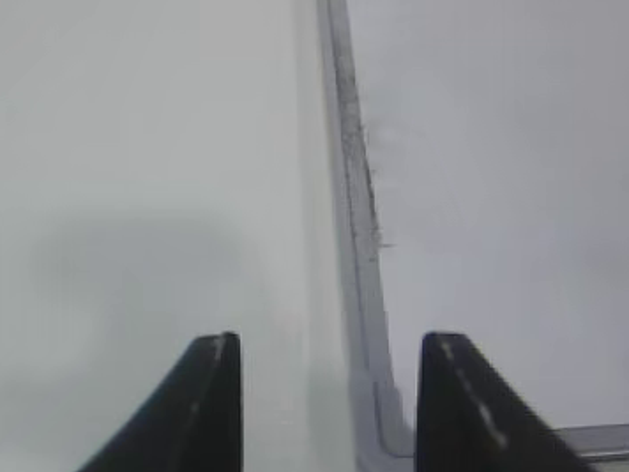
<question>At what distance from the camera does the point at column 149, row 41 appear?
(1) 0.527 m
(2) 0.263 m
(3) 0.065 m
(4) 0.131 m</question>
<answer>(1) 0.527 m</answer>
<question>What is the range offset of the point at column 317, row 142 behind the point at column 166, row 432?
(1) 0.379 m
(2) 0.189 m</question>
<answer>(1) 0.379 m</answer>
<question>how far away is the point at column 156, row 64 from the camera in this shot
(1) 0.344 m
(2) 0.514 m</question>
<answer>(2) 0.514 m</answer>
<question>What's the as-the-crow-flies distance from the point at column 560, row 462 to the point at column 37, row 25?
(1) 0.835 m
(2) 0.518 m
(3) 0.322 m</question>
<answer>(2) 0.518 m</answer>
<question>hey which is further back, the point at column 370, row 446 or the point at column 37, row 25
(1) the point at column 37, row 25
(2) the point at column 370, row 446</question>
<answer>(1) the point at column 37, row 25</answer>
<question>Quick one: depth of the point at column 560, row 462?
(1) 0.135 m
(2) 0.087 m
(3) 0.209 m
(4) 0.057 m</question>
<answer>(2) 0.087 m</answer>
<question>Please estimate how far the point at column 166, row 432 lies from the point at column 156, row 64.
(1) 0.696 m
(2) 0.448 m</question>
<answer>(2) 0.448 m</answer>
